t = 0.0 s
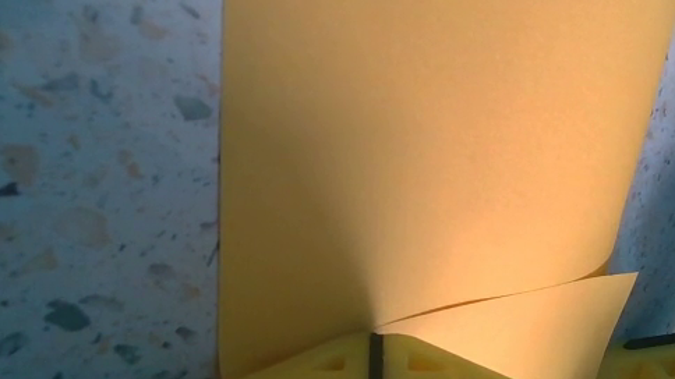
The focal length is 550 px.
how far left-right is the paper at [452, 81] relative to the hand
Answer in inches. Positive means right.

0.5

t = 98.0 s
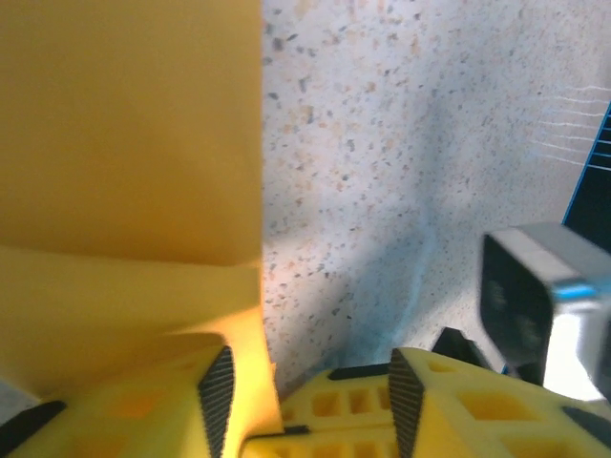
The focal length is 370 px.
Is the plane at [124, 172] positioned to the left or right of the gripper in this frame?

left

